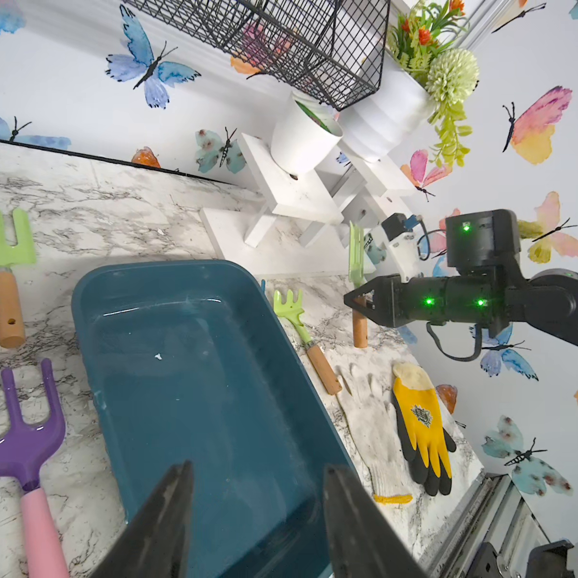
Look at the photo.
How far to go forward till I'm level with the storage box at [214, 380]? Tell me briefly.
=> 27 cm.
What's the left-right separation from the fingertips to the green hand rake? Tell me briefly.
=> It comes to 14 cm right.
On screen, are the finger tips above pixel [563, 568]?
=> Yes.
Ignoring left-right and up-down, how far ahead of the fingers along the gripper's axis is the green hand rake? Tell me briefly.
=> 37 cm.
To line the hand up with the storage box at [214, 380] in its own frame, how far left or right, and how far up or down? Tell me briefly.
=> Move the gripper 6 cm left and 20 cm down.
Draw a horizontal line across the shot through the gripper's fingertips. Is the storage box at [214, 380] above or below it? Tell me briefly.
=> In the shot, the storage box at [214, 380] is above the gripper's fingertips.
